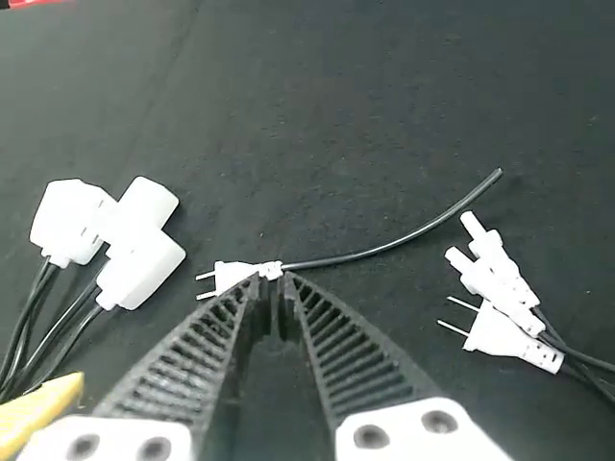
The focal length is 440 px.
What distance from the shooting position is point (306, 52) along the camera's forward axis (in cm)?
33.5

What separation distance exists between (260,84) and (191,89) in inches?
2.50

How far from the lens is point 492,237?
0.212 m

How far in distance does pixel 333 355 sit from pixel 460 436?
3.1 centimetres

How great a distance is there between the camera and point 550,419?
0.595ft

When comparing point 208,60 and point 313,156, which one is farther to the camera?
point 208,60

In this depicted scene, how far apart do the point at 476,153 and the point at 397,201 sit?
52 mm

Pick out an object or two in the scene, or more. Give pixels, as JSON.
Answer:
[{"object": "loose two-prong plug", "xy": [235, 277]}]

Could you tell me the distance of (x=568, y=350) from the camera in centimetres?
18.8

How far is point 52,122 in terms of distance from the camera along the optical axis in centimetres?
39.8

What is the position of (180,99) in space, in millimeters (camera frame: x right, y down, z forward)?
(-99, -102, 356)

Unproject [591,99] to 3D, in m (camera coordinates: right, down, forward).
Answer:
(0.161, -0.069, 0.243)

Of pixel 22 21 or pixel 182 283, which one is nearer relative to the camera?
pixel 182 283

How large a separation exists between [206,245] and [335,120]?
11.9 cm

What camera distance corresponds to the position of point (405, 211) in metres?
0.246

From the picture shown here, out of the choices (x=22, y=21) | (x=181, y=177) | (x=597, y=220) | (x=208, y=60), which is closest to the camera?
(x=597, y=220)

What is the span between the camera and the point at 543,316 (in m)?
0.197

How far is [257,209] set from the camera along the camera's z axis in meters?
0.279
